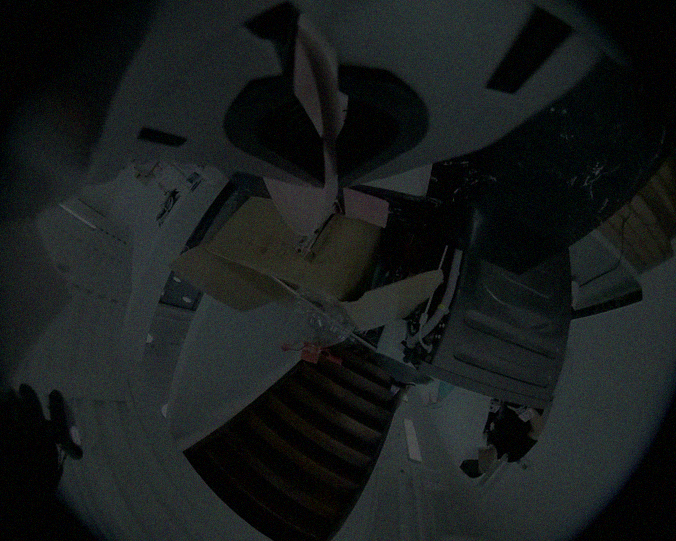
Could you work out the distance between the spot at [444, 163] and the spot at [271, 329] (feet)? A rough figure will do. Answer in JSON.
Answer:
{"estimate_ft": 5}
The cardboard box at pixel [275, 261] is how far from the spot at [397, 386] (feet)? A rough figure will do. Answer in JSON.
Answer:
{"estimate_ft": 4}
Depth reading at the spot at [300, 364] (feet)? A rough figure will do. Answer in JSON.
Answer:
{"estimate_ft": 6}
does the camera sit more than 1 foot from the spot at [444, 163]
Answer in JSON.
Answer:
{"estimate": false}
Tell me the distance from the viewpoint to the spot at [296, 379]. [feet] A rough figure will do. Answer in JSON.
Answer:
{"estimate_ft": 5}
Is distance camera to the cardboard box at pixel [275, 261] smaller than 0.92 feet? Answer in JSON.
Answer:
{"estimate": false}
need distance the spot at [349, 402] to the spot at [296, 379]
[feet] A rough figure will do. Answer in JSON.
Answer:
{"estimate_ft": 2}
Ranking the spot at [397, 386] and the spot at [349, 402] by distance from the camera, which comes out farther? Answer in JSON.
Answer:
{"estimate": "spot at [349, 402]"}
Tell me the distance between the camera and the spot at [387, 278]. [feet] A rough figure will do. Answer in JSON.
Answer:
{"estimate_ft": 4}
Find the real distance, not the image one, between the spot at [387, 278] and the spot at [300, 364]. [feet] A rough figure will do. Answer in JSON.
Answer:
{"estimate_ft": 5}
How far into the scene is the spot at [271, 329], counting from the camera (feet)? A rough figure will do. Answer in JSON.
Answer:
{"estimate_ft": 4}
